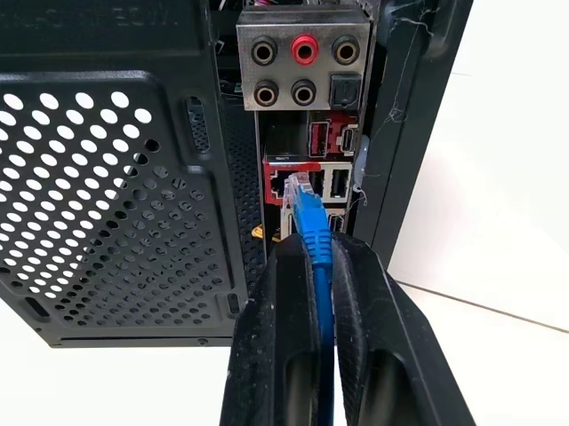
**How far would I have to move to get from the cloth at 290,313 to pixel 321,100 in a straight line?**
I don't see any cloth in this image.

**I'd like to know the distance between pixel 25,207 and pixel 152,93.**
Measured in 3D, the distance from pixel 25,207 to pixel 152,93 is 7.3 centimetres.

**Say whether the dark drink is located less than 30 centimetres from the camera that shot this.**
This photo doesn't show any dark drink.

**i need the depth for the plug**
Looking through the camera, the plug is about 12.0 centimetres away.

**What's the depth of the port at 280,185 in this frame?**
The range from the camera to the port at 280,185 is 13.5 centimetres.

